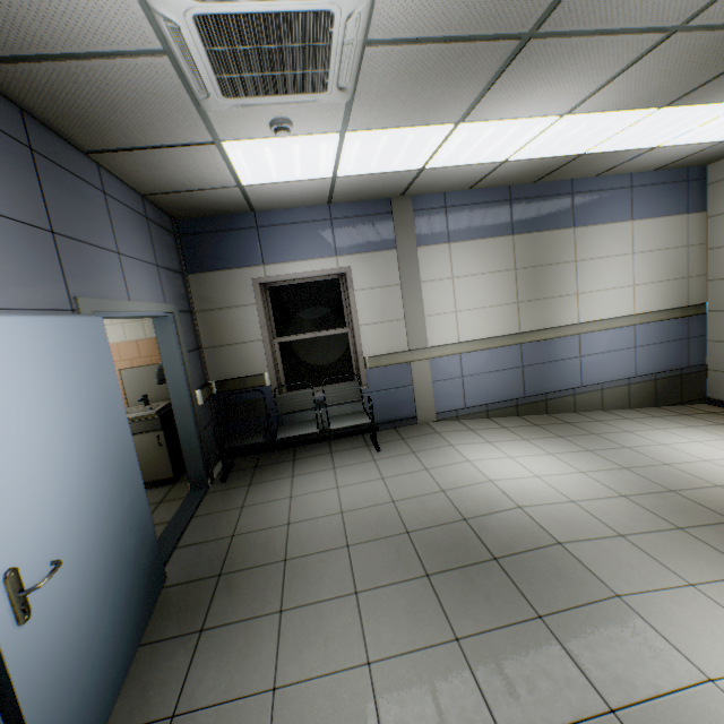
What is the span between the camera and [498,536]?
278 centimetres

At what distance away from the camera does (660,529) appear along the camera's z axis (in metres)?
2.75

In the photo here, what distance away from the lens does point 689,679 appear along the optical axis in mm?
1656

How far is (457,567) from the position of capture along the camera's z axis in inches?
99.5

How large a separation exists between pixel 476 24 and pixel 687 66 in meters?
1.97

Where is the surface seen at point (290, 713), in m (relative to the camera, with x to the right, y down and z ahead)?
(-0.35, 1.70, 1.75)

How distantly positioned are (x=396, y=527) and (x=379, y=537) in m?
0.18

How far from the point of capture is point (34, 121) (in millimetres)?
2262

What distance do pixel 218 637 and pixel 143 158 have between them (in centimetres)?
354

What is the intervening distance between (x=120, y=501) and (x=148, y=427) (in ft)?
7.76

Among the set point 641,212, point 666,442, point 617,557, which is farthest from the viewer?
point 641,212

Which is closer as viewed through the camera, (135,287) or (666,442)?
(135,287)

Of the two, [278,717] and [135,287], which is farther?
[135,287]

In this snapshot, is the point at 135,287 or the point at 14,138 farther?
the point at 135,287

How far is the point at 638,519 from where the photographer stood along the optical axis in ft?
9.48

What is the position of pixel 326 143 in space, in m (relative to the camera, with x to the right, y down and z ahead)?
(-0.31, -1.88, 3.11)

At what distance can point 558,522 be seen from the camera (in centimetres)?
288

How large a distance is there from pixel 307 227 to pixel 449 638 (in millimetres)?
4624

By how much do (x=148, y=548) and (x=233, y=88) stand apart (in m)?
3.06

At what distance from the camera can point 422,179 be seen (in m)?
4.43

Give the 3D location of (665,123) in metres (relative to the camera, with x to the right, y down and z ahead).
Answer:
(3.15, -2.47, 3.75)

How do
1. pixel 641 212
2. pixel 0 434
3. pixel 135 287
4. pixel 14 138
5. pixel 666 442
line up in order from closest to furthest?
pixel 0 434 → pixel 14 138 → pixel 135 287 → pixel 666 442 → pixel 641 212

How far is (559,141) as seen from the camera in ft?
12.6
